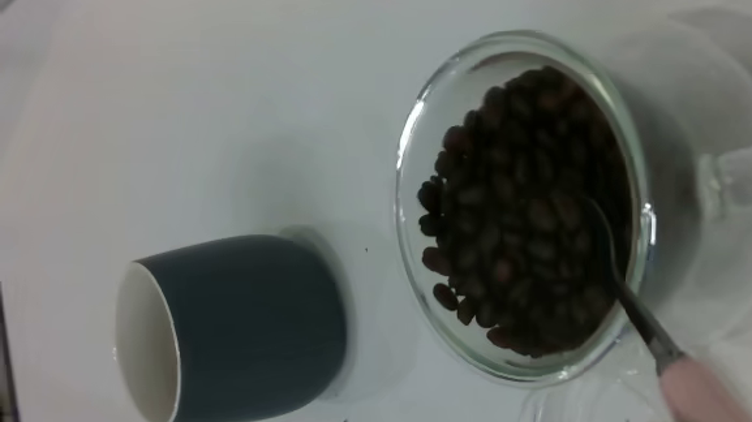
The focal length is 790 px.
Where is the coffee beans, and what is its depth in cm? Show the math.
Pixel: (521, 210)
Endpoints: (507, 348), (529, 71)
Span in the image = sqrt((529 - 507)^2 + (348 - 71)^2) = 278 px
Actual span: about 7.4 cm
Distance = focal length * actual span / span in the image = 790 * 7.4 / 278 = 21.0 cm
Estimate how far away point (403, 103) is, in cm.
34.5
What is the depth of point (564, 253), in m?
0.203
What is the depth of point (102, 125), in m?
0.612
